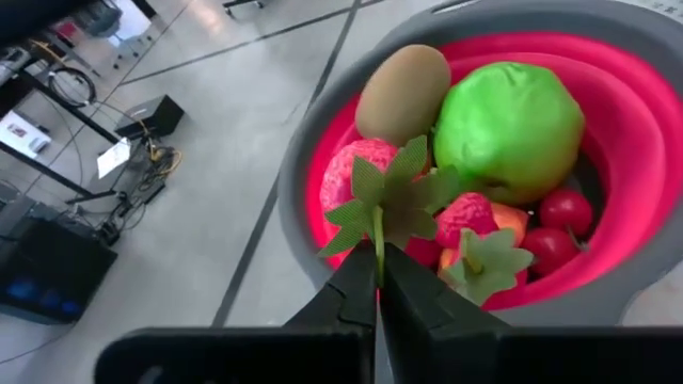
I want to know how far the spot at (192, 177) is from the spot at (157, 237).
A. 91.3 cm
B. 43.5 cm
B.
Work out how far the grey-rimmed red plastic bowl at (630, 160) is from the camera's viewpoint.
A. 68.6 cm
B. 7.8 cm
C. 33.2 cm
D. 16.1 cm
D.
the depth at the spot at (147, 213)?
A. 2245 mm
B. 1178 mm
A.
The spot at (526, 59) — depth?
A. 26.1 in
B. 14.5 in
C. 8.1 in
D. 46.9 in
C.
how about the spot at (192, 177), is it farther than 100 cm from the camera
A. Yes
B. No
A.
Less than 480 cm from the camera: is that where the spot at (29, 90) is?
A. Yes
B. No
A.
